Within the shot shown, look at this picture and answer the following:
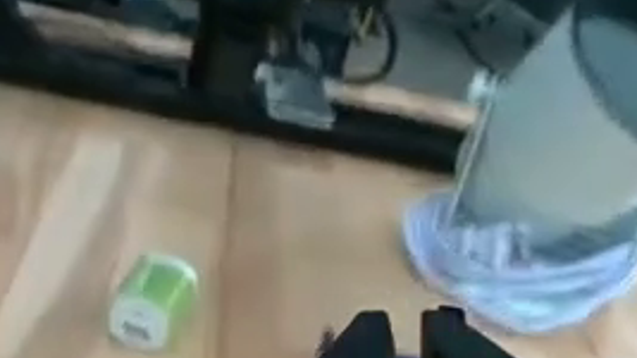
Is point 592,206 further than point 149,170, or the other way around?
point 149,170

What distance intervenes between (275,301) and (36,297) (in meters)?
0.116

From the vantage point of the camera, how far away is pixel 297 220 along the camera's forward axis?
1.590 feet

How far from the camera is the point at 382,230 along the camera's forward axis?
1.641 feet

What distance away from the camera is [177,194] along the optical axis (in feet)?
1.561

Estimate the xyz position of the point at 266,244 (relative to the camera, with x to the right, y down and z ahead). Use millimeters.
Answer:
(-30, 38, 449)

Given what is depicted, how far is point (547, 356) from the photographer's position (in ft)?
1.369

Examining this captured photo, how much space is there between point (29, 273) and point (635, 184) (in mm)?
301

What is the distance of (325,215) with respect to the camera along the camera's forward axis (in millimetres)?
501

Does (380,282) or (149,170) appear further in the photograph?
(149,170)

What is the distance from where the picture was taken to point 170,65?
24.07 inches

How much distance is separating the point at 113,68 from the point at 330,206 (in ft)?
0.634

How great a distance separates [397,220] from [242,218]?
110mm

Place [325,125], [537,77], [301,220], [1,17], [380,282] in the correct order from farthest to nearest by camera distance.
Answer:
[325,125] → [1,17] → [301,220] → [380,282] → [537,77]

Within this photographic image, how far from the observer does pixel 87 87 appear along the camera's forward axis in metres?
0.556

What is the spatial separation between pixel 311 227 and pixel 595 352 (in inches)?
7.16

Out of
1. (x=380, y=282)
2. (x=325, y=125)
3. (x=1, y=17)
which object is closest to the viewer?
(x=380, y=282)

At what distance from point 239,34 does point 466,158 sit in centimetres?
18.5

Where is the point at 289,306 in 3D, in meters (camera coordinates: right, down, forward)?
(-0.015, 0.066, 0.400)

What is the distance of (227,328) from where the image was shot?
372mm

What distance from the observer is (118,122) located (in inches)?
21.46

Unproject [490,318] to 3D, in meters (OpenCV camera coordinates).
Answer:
(0.097, 0.079, 0.433)

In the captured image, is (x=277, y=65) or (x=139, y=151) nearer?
(x=139, y=151)
